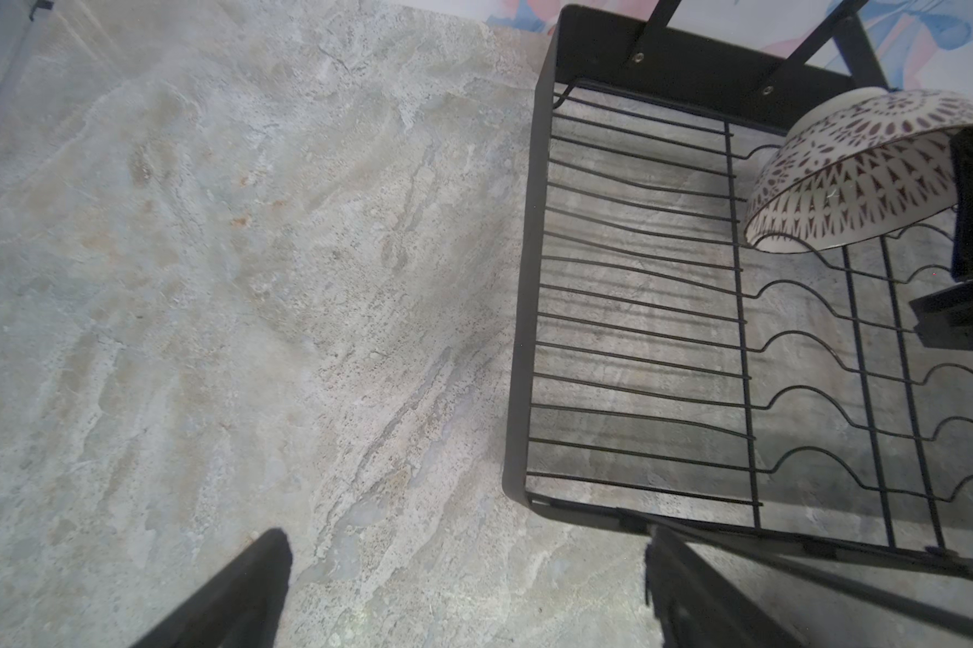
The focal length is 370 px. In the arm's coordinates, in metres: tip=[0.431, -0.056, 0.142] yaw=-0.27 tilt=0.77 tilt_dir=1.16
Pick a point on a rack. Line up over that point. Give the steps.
Rack: pixel (720, 407)
Spot straight below the gripper: (441, 492)
Error right in the picture ≈ 0.188 m
Error up in the picture ≈ 0.048 m
Picture right, in the arm's axes = (cos(yaw), sin(yaw)) = (cos(-0.27), sin(-0.27)) = (0.964, -0.267)
Picture up, in the arm's axes = (-sin(yaw), cos(yaw)) = (0.267, 0.964)
Move = error right × picture right + error up × picture up = 0.188 × (0.964, -0.267) + 0.048 × (0.267, 0.964) = (0.194, -0.004) m
Goal = tip + move = (0.431, -0.056) + (0.194, -0.004) = (0.625, -0.060) m
Distance to move = √(0.194² + (-0.004)²) = 0.194 m
Lined up to begin with (within 0.02 m)? 0.194 ≥ 0.02, so no
